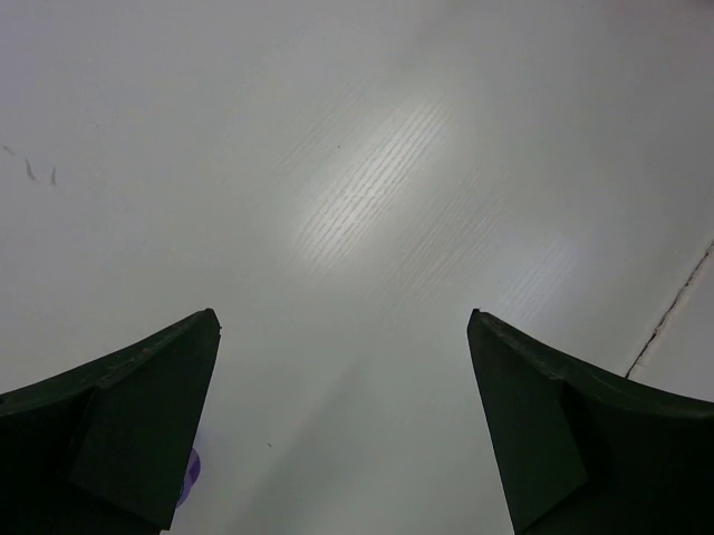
The point at (184, 369) closer than the point at (227, 336)? Answer in JSON.
Answer:
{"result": true}
What's the 3D distance the point at (184, 369) to the point at (114, 175)? Give it in cm. Answer in JSON.
Answer:
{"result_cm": 27.1}
What is the depth value of the point at (114, 175)? Give it in cm. Answer in JSON.
Answer:
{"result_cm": 33.2}
